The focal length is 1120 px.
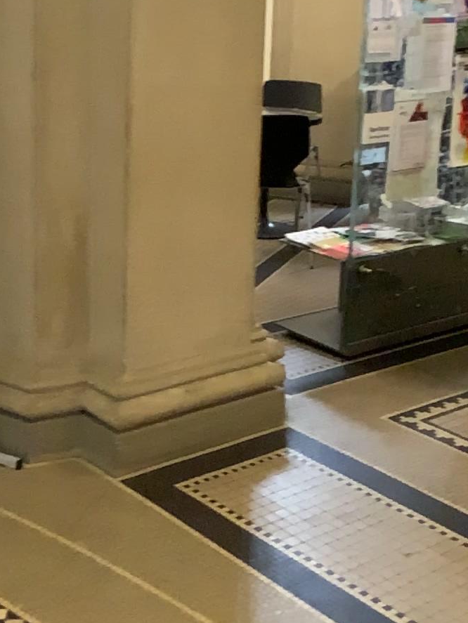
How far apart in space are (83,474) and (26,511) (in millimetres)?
283

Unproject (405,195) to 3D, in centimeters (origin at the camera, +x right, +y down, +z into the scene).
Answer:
(70, -48, 458)

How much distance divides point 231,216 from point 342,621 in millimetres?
1412

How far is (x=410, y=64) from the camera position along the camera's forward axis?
4.42m

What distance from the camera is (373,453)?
12.2ft

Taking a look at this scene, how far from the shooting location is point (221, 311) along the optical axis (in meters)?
3.74

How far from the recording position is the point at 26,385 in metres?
3.62

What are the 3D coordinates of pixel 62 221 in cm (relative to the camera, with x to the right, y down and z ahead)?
(-54, -28, 348)

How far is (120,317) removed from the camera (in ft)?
11.5

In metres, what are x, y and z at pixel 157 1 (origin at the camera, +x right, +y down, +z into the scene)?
(-0.23, -0.92, 3.26)

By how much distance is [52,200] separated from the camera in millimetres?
3453

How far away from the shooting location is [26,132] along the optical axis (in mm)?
3397

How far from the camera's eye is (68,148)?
3.41 m

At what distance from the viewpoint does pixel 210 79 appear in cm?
345
